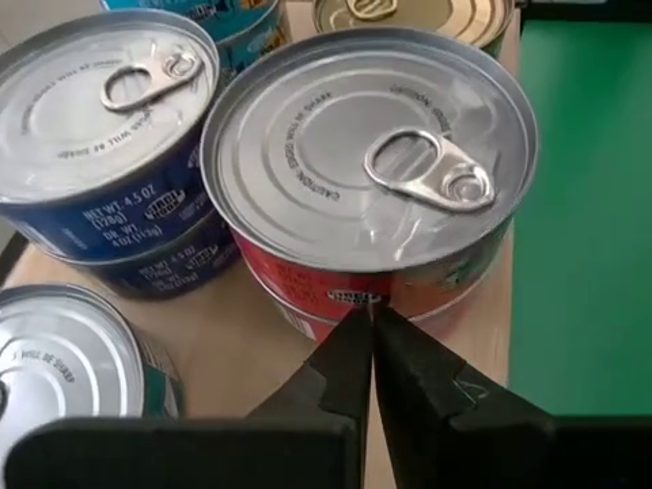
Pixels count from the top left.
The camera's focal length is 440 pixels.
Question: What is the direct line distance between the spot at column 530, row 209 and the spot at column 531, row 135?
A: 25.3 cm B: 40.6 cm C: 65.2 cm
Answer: A: 25.3 cm

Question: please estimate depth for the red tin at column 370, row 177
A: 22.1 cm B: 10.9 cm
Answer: B: 10.9 cm

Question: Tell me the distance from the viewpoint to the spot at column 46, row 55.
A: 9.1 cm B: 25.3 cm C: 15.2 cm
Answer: C: 15.2 cm

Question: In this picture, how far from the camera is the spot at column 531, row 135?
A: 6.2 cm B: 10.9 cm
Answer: B: 10.9 cm

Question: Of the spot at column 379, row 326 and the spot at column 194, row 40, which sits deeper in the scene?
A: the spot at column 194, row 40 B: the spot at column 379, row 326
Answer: A: the spot at column 194, row 40

